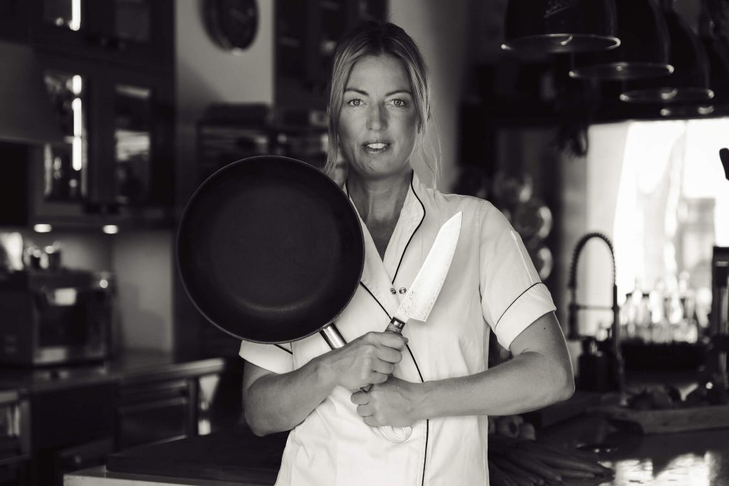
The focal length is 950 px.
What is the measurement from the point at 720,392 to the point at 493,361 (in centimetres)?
63

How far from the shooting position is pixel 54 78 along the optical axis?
11.3 ft

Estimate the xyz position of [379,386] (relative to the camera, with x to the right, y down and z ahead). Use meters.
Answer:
(0.02, 0.20, 1.32)

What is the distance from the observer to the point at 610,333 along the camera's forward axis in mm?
2943

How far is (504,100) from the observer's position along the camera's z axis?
22.1 feet

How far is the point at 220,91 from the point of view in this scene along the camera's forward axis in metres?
4.30

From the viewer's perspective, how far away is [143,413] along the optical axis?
3.45 metres

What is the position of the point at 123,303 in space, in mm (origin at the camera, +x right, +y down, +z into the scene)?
(-1049, 263, 4145)

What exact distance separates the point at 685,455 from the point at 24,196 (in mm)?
2353

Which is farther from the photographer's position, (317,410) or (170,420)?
(170,420)

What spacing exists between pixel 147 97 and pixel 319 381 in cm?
274

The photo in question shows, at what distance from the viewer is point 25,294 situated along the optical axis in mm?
3355

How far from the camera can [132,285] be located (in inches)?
162

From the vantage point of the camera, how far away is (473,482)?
1.39 meters

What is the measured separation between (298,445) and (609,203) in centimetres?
625

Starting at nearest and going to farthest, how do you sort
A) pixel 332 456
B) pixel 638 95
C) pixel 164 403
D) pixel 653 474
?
pixel 332 456
pixel 653 474
pixel 638 95
pixel 164 403

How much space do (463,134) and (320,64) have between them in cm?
214

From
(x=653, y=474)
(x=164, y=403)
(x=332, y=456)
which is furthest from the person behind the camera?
(x=164, y=403)

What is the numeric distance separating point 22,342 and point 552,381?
2506mm

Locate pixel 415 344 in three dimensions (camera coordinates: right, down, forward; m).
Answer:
(0.07, 0.15, 1.39)

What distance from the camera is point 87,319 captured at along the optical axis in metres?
3.58

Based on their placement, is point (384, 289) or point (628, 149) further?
point (628, 149)

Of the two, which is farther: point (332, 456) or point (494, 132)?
point (494, 132)
